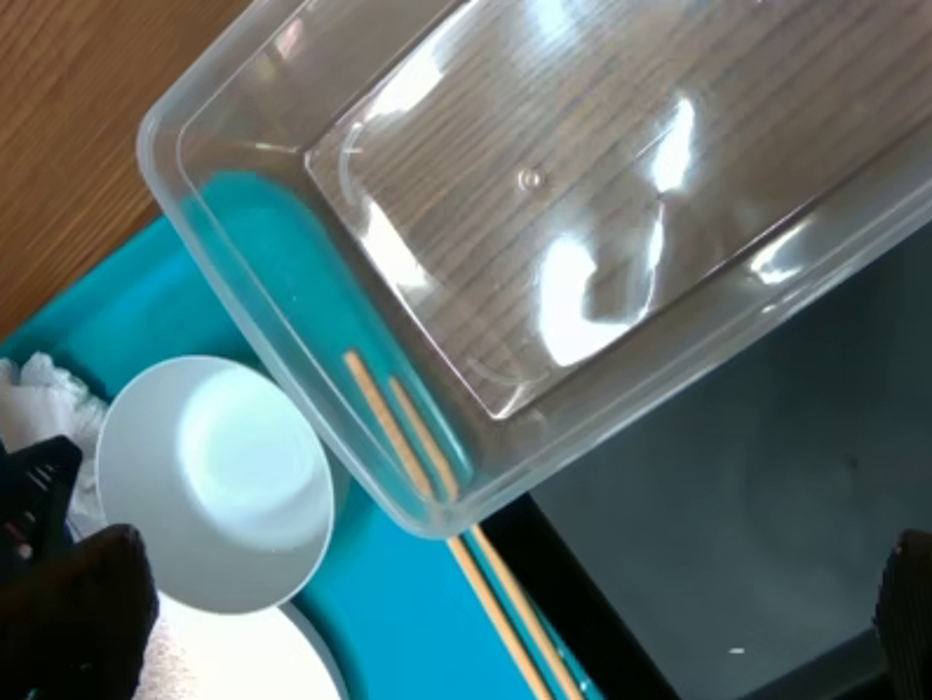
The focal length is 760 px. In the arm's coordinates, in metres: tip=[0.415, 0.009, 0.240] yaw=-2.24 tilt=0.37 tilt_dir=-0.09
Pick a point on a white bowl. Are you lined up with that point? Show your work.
White bowl: pixel (214, 468)
Where the gripper would land: (633, 305)
Gap right in the picture ≈ -0.207 m
Gap up in the picture ≈ -0.091 m
Picture right, in the arm's axes = (cos(yaw), sin(yaw)) = (cos(-2.24), sin(-2.24)) = (-0.620, -0.784)
Picture up, in the arm's axes = (-sin(yaw), cos(yaw)) = (0.784, -0.620)
Move = gap right × picture right + gap up × picture up = -0.207 × (-0.620, -0.784) + (-0.091) × (0.784, -0.620) = (0.057, 0.219) m
Target = tip + move = (0.415, 0.009) + (0.057, 0.219) = (0.472, 0.228) m
Distance to move = √(0.057² + 0.219²) = 0.226 m
Lined up (within 0.02 m)? 0.226 ≥ 0.02, so no
